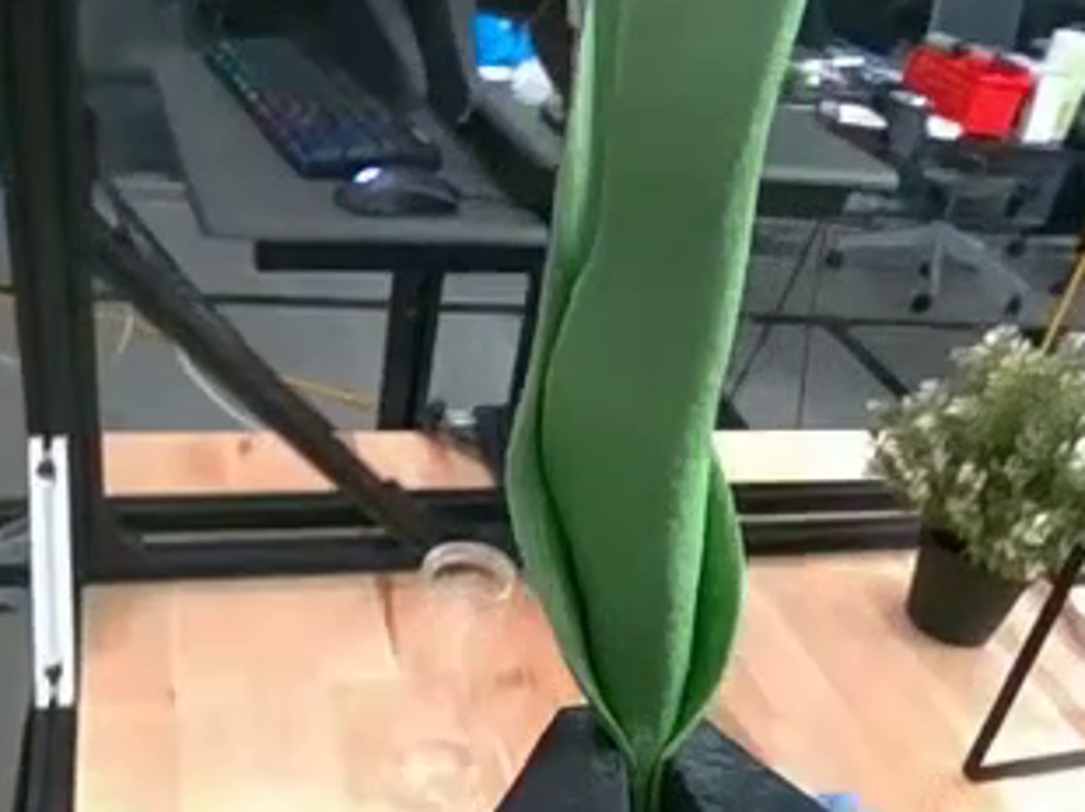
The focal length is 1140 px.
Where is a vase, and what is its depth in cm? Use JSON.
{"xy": [957, 596], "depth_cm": 78.8}
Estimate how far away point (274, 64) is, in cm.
139.6
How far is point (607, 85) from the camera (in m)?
0.093
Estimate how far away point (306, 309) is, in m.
2.886
